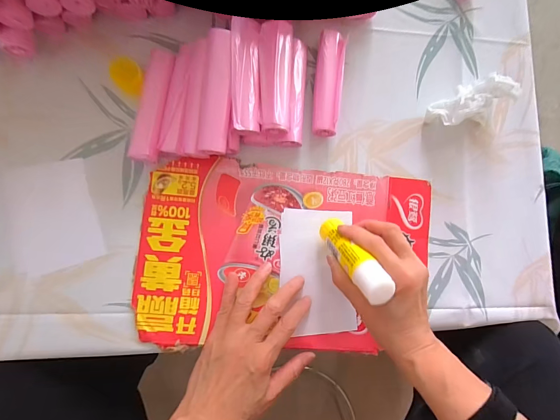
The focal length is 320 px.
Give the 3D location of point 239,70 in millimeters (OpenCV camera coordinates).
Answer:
(-39, -141, 329)

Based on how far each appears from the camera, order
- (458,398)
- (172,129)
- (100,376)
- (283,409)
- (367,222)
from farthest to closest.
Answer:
(283,409), (100,376), (172,129), (367,222), (458,398)

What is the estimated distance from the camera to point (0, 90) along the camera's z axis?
375mm

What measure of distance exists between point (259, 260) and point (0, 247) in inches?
10.26

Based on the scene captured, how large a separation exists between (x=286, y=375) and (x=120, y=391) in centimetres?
27.4

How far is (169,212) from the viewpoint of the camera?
1.194ft

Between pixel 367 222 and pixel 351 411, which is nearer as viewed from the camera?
pixel 367 222

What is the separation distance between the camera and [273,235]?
366 mm

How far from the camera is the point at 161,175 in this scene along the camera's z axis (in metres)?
0.367

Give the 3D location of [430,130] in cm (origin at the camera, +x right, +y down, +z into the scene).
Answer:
(18.6, -9.9, 38.0)

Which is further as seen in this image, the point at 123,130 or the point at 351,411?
the point at 351,411

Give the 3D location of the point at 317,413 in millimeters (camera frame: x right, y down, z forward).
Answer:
(94, 497, 780)

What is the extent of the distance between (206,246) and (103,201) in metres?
0.119

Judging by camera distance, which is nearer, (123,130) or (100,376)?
(123,130)

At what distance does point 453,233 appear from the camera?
37.0 centimetres

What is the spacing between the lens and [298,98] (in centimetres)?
36.3

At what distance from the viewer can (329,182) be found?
37.1cm

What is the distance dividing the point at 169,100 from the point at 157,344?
258 millimetres

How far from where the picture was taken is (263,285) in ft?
1.176

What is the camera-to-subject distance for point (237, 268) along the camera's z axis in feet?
1.186

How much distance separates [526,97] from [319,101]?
0.892ft

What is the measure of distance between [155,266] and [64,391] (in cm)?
19.8

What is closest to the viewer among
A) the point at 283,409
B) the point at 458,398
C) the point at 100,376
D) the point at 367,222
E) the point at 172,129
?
the point at 458,398
